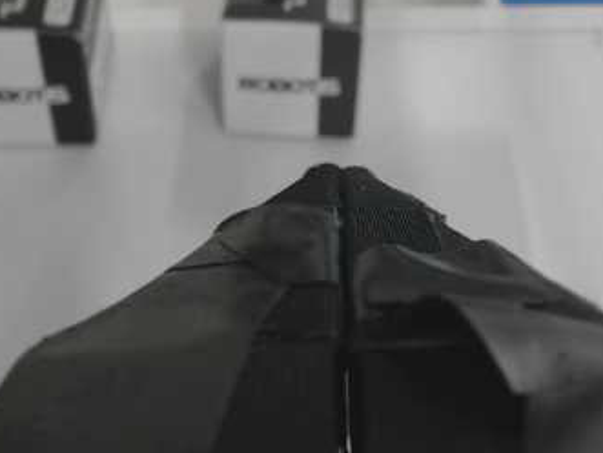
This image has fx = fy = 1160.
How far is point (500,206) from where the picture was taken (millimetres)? 408 mm
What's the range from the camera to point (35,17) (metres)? 0.383 m
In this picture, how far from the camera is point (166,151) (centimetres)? 42.3 cm
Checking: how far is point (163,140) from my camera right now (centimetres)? 42.7 cm
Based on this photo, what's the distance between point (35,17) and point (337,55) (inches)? 4.0 in
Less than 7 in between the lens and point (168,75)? No
